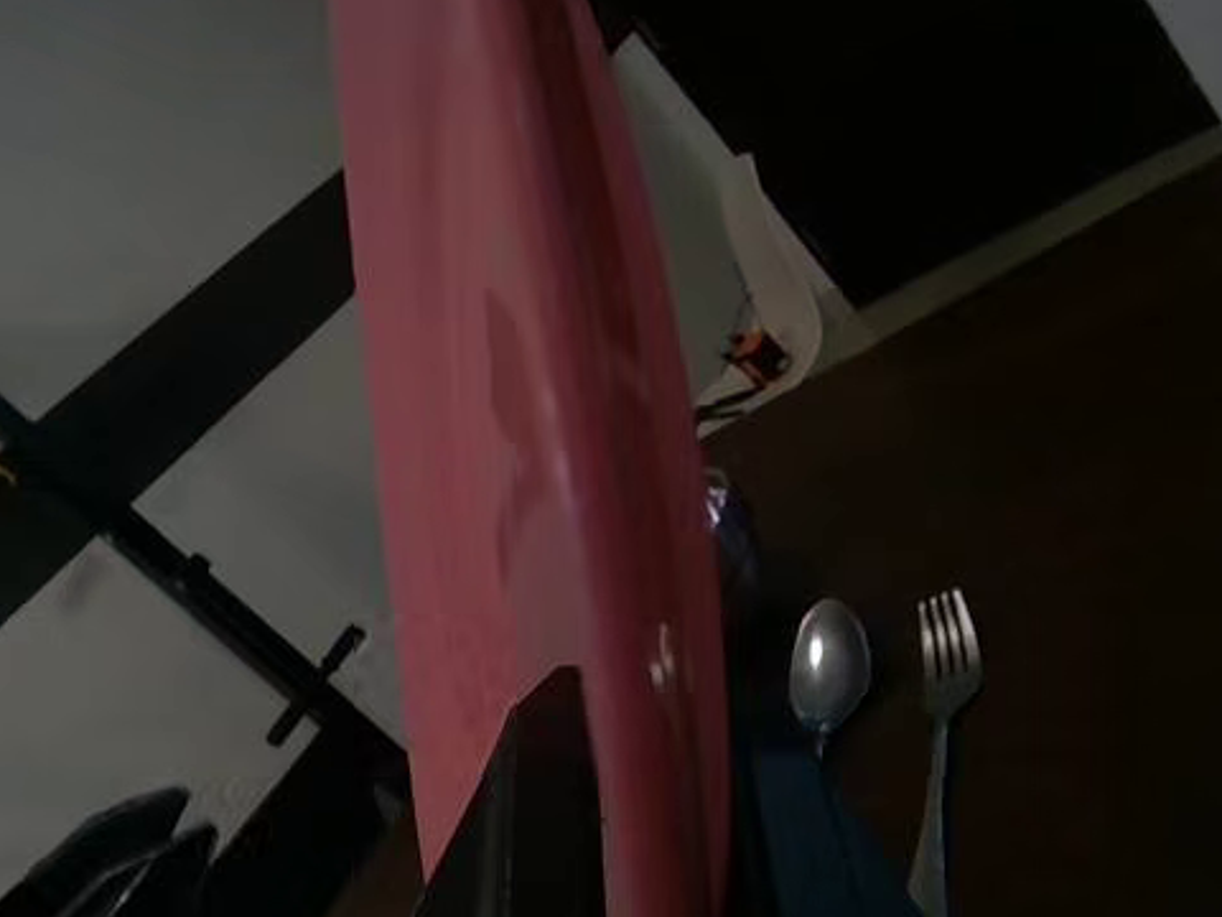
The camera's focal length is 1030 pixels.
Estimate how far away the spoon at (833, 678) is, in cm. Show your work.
Physical span ≈ 3.1 cm
Opposite edges: (790, 678), (869, 678)
Span in pixels = 869 - 790 = 79 px
Depth = focal length × physical span / span in pixels = 1030 × 3.1 / 79 = 40.4 cm
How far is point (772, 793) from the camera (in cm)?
7.6
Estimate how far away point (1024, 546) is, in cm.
41.2
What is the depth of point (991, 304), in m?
0.60
